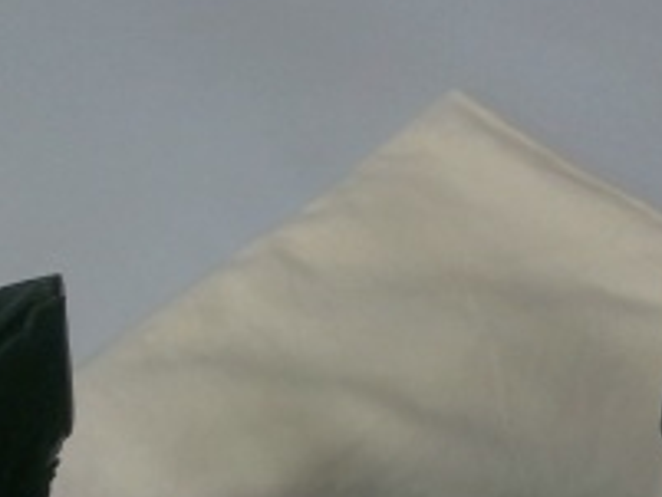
Input: From the camera, how far is the spot at pixel (x=446, y=14)?
(1) 52cm
(2) 31cm
Output: 2
Input: How far away does the spot at pixel (x=558, y=11) sit from the point where this was shot?
(1) 16cm
(2) 31cm
Output: 2
Input: Camera-to-spot at pixel (x=14, y=169) range?
(1) 54cm
(2) 28cm
(3) 7cm
(4) 14cm
Output: 2
Input: what is distance of the spot at pixel (x=469, y=116) to the camera
(1) 28cm
(2) 7cm
(3) 4cm
(4) 14cm
Output: 1
Input: distance from the spot at pixel (x=232, y=264) to the spot at pixel (x=558, y=11)?
(1) 18cm
(2) 26cm
Output: 1
Input: Estimate how far from the lens the spot at pixel (x=568, y=393) is.
(1) 13cm
(2) 8cm
(3) 35cm
(4) 21cm
Output: 4
Input: Find the distance between the spot at pixel (x=426, y=146) and the camera.
(1) 8cm
(2) 27cm
(3) 49cm
(4) 15cm
Output: 2
